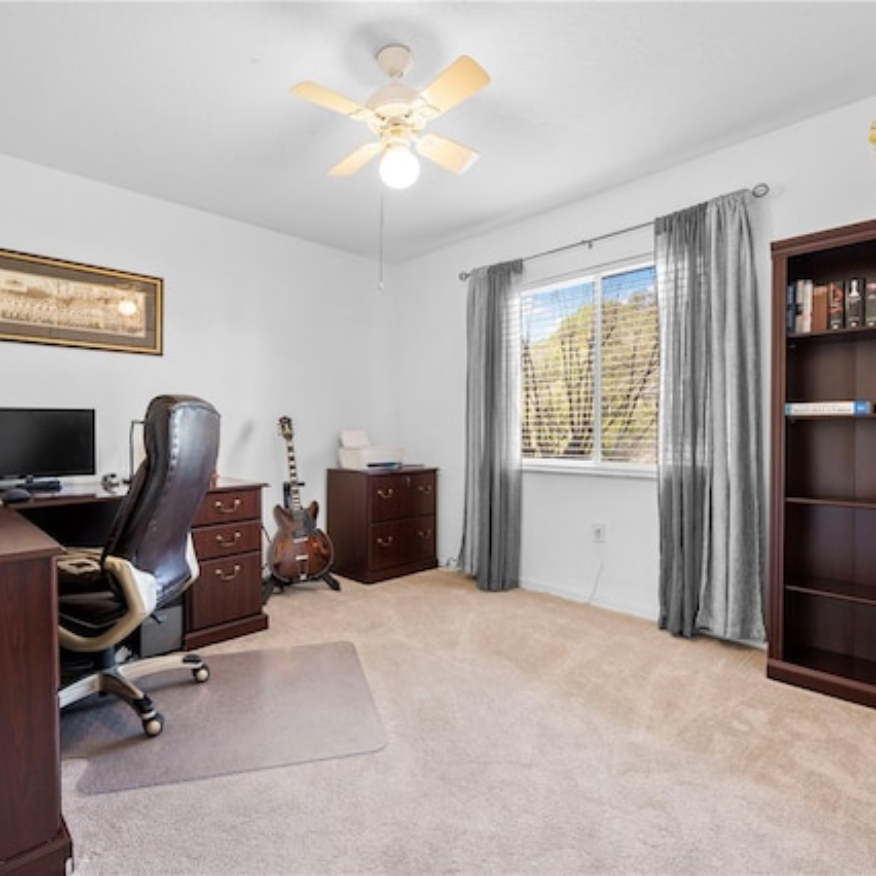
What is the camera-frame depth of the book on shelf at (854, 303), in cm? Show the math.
Opposite edges: (854, 278), (854, 327)
True size parallel to the image plane ≈ 20.5 cm
Size in pixels = 327 - 278 = 49 px
Focal length ≈ 570 px
Depth = focal length · true size / size in pixels = 570 · 20.5 / 49 = 238.5 cm
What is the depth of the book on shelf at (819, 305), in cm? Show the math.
Opposite edges: (821, 284), (819, 332)
True size parallel to the image plane ≈ 20.6 cm
Size in pixels = √((821 - 819)² + (332 - 284)²) = 48 px
Depth = focal length · true size / size in pixels = 570 · 20.6 / 48 = 244.6 cm
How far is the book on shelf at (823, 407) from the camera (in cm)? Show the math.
Opposite edges: (784, 409), (874, 407)
True size parallel to the image plane ≈ 37.6 cm
Size in pixels = √((874 - 784)² + (409 - 407)²) = 90 px
Depth = focal length · true size / size in pixels = 570 · 37.6 / 90 = 238.1 cm
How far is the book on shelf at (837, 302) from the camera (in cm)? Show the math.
Opposite edges: (837, 281), (837, 329)
True size parallel to the image plane ≈ 20.4 cm
Size in pixels = 329 - 281 = 48 px
Depth = focal length · true size / size in pixels = 570 · 20.4 / 48 = 242.2 cm
